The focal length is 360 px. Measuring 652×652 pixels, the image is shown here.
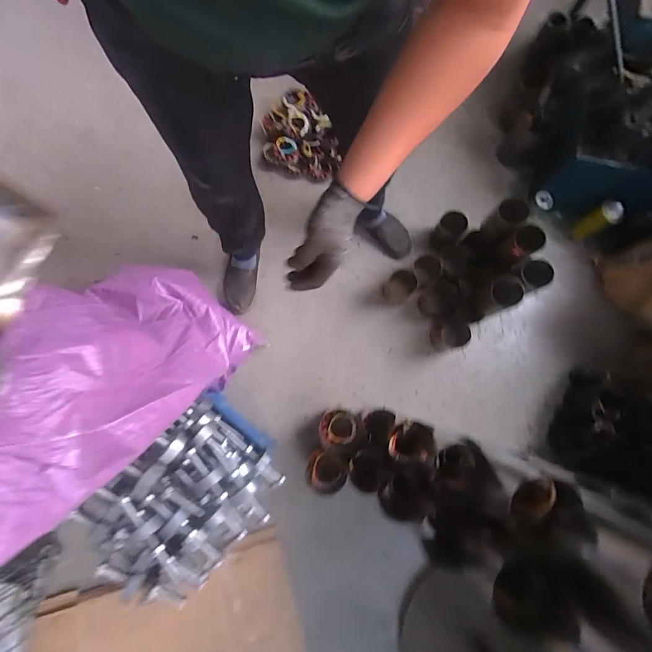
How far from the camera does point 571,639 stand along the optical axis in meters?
0.507

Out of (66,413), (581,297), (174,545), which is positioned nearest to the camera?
(66,413)

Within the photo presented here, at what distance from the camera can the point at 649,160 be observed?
104.1 cm

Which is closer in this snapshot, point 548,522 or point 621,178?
point 548,522

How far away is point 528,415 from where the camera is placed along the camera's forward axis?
4.003 ft

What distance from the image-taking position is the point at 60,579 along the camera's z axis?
1107 mm

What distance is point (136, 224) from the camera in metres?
1.320

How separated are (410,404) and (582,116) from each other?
103.7 cm

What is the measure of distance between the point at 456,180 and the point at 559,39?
54.7cm

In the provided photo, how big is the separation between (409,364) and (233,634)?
3.158 feet

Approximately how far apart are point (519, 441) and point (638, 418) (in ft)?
1.043

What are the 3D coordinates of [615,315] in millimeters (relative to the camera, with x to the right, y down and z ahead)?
(877, -31, 1097)

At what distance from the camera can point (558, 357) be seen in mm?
1216

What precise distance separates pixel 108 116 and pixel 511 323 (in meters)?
1.619

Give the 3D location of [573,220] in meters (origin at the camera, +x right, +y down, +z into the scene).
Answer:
(0.866, -0.370, 1.265)

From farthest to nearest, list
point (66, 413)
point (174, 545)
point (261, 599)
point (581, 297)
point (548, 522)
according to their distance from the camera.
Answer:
point (581, 297)
point (261, 599)
point (174, 545)
point (548, 522)
point (66, 413)

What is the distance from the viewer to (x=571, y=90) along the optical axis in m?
1.189

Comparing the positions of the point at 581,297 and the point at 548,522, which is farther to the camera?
the point at 581,297

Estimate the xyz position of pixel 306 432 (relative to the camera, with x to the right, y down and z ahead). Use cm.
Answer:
(-6.3, 34.8, 117.6)

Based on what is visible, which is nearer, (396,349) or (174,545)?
(174,545)

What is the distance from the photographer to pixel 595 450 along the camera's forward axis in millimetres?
1057

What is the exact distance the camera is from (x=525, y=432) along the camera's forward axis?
3.945ft

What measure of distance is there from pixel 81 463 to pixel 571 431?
1269 mm
